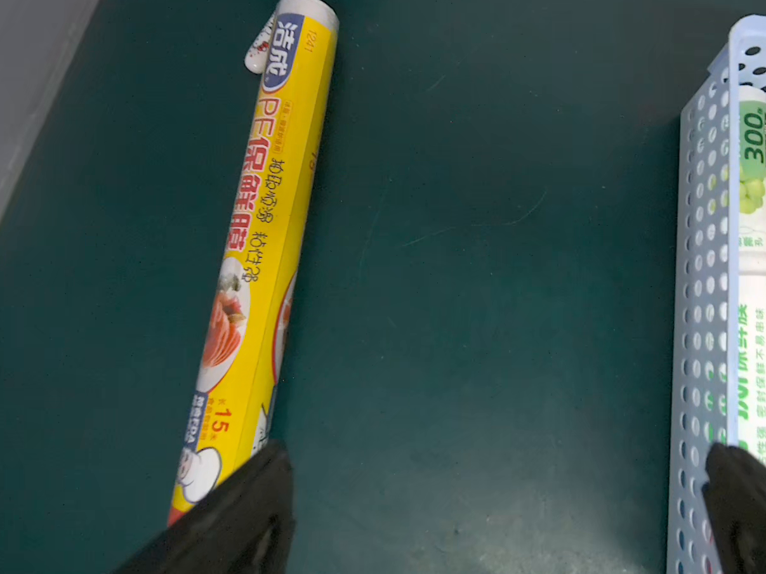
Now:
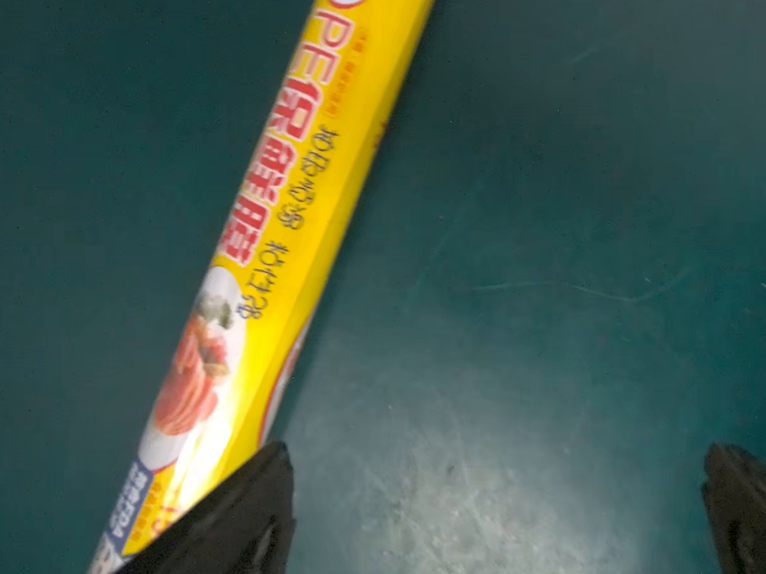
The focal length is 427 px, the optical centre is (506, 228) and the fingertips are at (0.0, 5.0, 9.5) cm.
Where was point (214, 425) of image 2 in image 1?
[241, 353]
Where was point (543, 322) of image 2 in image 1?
[456, 254]
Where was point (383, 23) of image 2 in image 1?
[297, 94]
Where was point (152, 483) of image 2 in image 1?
[208, 400]
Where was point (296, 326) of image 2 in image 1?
[283, 283]
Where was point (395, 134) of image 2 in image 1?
[326, 164]
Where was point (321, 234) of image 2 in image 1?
[287, 223]
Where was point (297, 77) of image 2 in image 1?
[254, 137]
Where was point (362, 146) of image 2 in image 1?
[302, 167]
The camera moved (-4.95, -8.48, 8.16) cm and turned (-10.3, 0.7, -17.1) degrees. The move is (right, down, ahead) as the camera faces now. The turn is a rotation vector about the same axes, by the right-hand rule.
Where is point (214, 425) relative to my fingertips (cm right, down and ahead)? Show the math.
Same point in image 1: (241, 353)
Lens distortion: small
Without the rotation = (241, 353) rotated by (10.3, -0.7, 17.1) degrees = (225, 193)
Shift in y = 193 − 425 = -232 px
Pixels from centre = 193 − 228 = -35 px
Depth = (focal length × move down − pixels from centre × move ahead) / shift = (427 × (-8.48) − (-35) × 8.16) / (-232) = (-3620.96 − (-285.6)) / (-232) = -3335.36 / (-232) = 14.4 cm
Right of the camera ≈ -9.9 cm
Down from the camera ≈ 6.3 cm
From the fingertips = (right, down, depth) − fingertips = (-9.9, 6.3, 14.4) − (0.0, 5.0, 9.5) = (-9.9, 1.3, 4.9) cm
Is that point where the fingertips would close? no
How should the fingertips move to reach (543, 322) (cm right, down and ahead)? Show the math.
Same point in image 1: (456, 254)
Lens distortion: small
Without the rotation = (456, 254) rotated by (10.3, -0.7, 17.1) degrees = (456, 161)
Shift in y = 161 − 322 = -161 px
Pixels from centre = 161 − 228 = -67 px
Depth = (focal length × move down − pixels from centre × move ahead) / shift = (427 × (-8.48) − (-67) × 8.16) / (-161) = (-3620.96 − (-546.72)) / (-161) = -3074.24 / (-161) = 19.1 cm
Right of the camera ≈ 1.7 cm
Down from the camera ≈ 3.9 cm
From the fingertips = (right, down, depth) − fingertips = (1.7, 3.9, 19.1) − (0.0, 5.0, 9.5) = (1.7, -1.1, 9.6) cm
Is that point where the fingertips would close? no
